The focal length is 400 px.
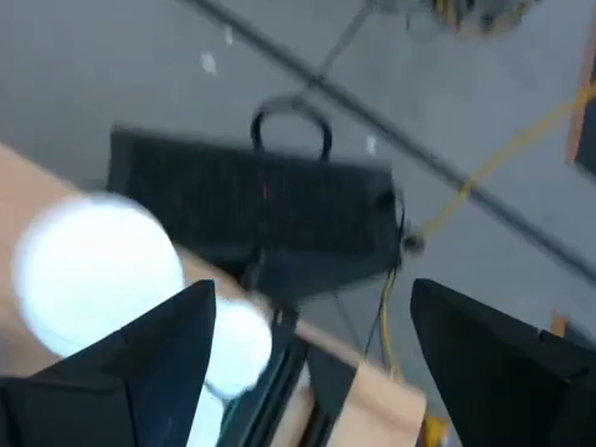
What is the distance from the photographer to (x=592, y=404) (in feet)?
0.181

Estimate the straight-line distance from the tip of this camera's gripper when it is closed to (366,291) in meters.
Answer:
1.384

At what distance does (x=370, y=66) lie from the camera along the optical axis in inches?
71.92

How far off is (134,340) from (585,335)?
2.221 meters

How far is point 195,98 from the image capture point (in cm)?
141.8

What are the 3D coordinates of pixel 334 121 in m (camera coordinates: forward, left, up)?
(1.648, -0.145, 0.416)

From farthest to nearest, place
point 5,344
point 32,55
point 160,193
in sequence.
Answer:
point 32,55, point 160,193, point 5,344

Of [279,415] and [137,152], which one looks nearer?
[279,415]

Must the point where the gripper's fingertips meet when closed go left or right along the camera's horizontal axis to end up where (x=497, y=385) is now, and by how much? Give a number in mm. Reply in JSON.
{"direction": "right", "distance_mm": 32}

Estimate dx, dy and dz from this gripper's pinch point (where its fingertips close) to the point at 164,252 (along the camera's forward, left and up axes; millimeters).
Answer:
(55, 60, 7)

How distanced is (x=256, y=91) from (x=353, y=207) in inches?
34.31

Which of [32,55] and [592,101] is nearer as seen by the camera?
[32,55]

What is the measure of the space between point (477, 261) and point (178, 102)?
134.9 cm

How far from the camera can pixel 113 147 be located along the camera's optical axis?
69.8 centimetres

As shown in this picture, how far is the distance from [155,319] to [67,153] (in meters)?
1.326

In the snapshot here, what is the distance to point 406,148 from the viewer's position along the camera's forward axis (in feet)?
5.758

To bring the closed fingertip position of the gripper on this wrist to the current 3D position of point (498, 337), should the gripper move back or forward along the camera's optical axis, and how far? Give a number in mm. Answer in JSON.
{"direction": "back", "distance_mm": 36}

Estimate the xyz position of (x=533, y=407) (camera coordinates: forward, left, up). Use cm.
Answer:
(6.5, -3.7, -2.9)

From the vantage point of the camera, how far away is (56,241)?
0.147 m

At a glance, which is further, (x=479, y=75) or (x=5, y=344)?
(x=479, y=75)

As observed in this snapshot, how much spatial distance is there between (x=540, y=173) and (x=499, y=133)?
10.76 inches

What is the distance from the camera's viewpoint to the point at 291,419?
413 millimetres

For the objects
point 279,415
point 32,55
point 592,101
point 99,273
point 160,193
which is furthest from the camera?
point 592,101

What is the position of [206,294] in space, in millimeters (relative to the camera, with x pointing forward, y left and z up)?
(94, 22, -17)

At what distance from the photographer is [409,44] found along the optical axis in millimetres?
1978

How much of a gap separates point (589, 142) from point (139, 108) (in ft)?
7.508

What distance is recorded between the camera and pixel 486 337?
0.076 metres
